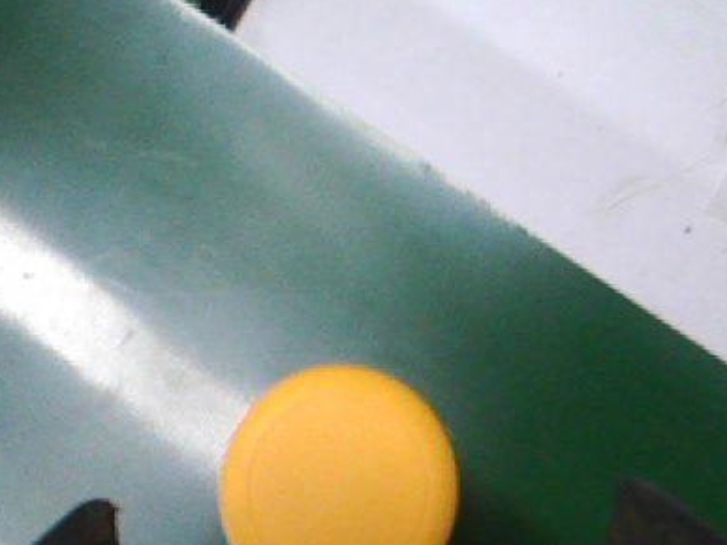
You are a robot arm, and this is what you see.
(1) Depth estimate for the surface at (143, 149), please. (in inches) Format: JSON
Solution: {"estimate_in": 9.2}
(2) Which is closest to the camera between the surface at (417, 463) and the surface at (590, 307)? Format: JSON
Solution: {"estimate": "surface at (417, 463)"}
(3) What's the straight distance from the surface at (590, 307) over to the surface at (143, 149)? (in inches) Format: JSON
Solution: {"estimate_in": 4.7}
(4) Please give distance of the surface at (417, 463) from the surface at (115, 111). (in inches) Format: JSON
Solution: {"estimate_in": 5.3}
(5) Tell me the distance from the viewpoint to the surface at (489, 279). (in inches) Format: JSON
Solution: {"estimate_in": 9.0}
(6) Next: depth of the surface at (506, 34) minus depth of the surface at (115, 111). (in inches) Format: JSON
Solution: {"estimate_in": 3.4}
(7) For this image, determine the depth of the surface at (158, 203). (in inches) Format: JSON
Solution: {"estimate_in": 9.1}
